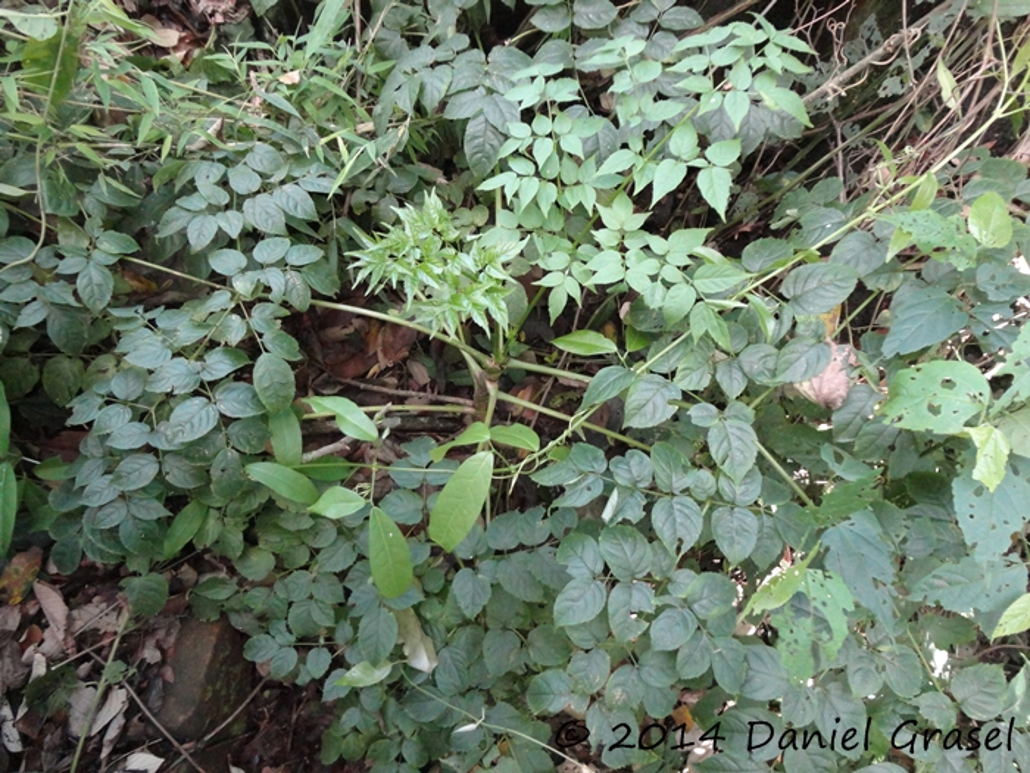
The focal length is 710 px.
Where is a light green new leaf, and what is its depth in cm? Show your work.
Position in the image: (461, 501)
Endpoints: (439, 544), (487, 451)
Size in the image = √((487 - 439)² + (544 - 451)²) = 105 px
Actual size ≈ 10.1 cm
Depth = focal length · actual size / size in the image = 710 · 10.1 / 105 = 68.3 cm
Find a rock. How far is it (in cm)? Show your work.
Position in the image: (205, 679)
Endpoints: (186, 739), (222, 619)
Size in the image = √((222 - 186)² + (739 - 619)²) = 125 px
Actual size ≈ 16.7 cm
Depth = focal length · actual size / size in the image = 710 · 16.7 / 125 = 94.9 cm
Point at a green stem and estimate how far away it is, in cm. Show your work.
Position in the image: (405, 324)
Endpoints: (312, 301), (486, 358)
Size in the image = √((486 - 312)² + (358 - 301)²) = 183 px
Actual size ≈ 22.3 cm
Depth = focal length · actual size / size in the image = 710 · 22.3 / 183 = 86.5 cm
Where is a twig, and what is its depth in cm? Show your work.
Position in the image: (400, 392)
Endpoints: (330, 374), (471, 404)
Size in the image = √((471 - 330)² + (404 - 374)²) = 144 px
Actual size ≈ 20.3 cm
Depth = focal length · actual size / size in the image = 710 · 20.3 / 144 = 100.1 cm
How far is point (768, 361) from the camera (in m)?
0.689
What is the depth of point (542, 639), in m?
0.793
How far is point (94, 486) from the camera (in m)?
0.770
